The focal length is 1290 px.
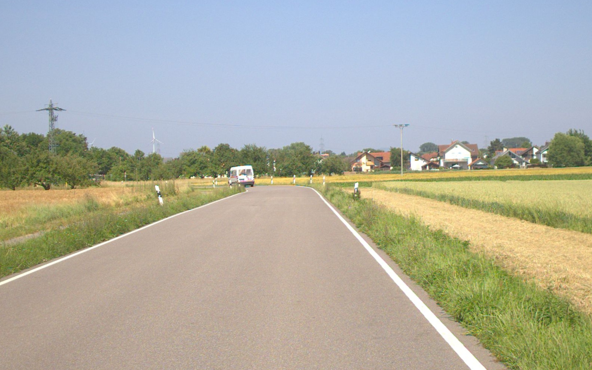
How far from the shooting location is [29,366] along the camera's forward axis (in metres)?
9.92

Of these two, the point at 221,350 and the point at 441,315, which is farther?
the point at 441,315

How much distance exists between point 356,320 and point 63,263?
1012 cm

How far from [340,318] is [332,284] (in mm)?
3752

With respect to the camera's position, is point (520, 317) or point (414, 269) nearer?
point (520, 317)

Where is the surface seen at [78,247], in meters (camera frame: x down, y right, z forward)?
(1.22, -4.26, 25.41)

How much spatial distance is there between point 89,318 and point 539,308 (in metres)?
4.60

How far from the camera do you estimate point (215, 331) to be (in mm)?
11781

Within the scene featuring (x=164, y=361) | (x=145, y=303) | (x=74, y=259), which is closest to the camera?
(x=164, y=361)

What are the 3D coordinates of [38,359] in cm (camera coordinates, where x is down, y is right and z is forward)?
(139, -208, 1044)

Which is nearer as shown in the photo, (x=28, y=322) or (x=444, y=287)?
(x=28, y=322)

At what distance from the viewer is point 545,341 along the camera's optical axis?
964 centimetres

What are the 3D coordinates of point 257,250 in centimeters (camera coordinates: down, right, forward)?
(116, -68, 2305)

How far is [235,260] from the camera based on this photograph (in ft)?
68.0

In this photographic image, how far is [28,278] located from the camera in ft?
62.2

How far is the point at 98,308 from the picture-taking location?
1423cm

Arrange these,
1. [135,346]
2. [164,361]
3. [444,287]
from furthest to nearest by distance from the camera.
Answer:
[444,287] > [135,346] > [164,361]

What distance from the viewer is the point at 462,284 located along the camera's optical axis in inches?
564

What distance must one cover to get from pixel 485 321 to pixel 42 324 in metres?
4.39

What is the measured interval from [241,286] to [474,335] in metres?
5.29

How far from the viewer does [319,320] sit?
12.7 metres

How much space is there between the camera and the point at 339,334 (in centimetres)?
1173

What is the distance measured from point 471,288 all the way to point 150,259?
895 centimetres
